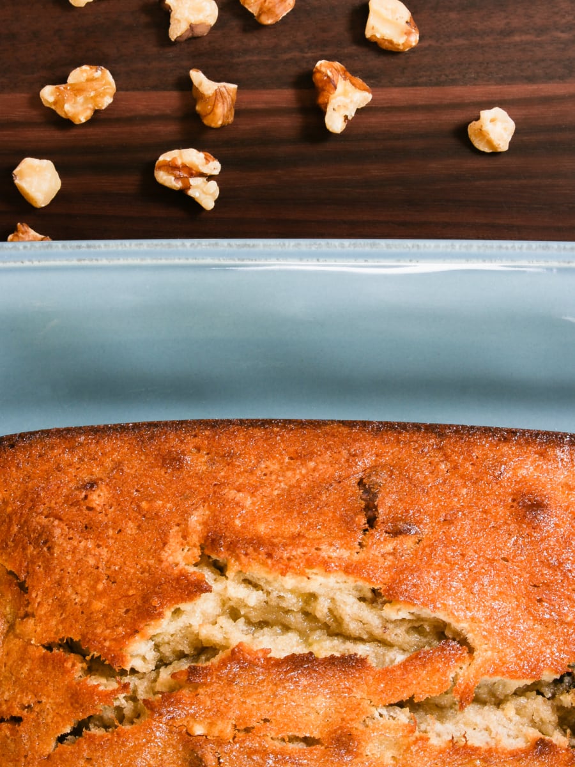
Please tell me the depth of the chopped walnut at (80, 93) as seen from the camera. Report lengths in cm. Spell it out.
Twenty-seven centimetres.
